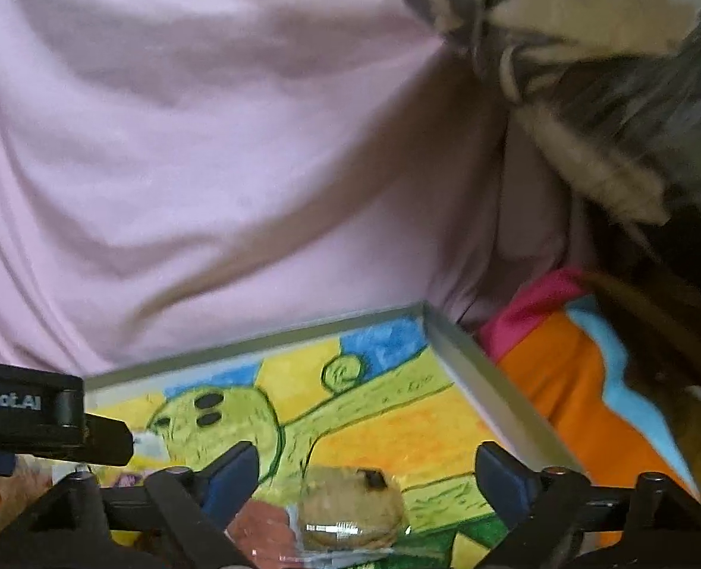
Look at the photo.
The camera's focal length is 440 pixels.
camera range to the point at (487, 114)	39 centimetres
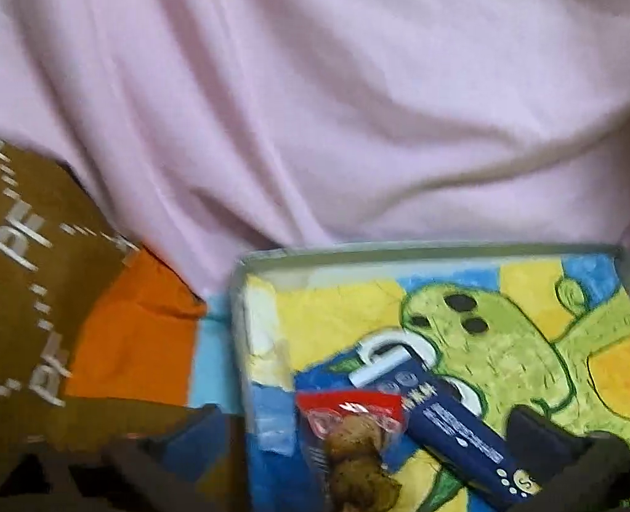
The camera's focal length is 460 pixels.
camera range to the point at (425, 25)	28 centimetres
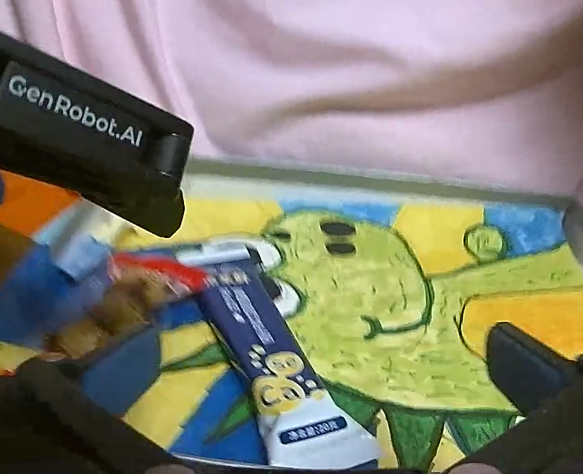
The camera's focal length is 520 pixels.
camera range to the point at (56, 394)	8 centimetres
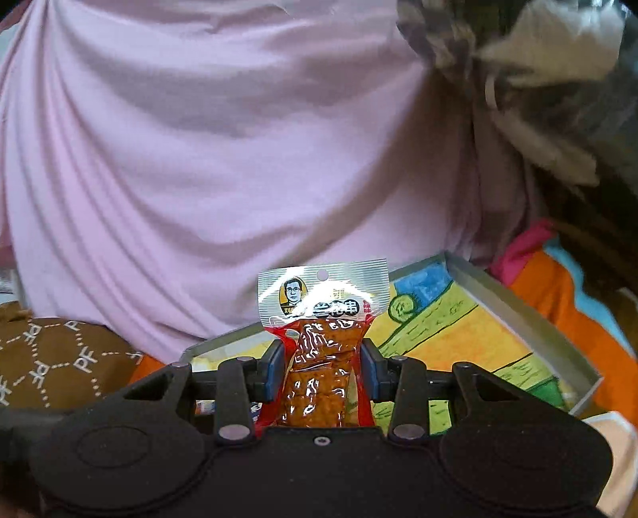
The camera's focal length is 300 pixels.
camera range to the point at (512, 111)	21 centimetres
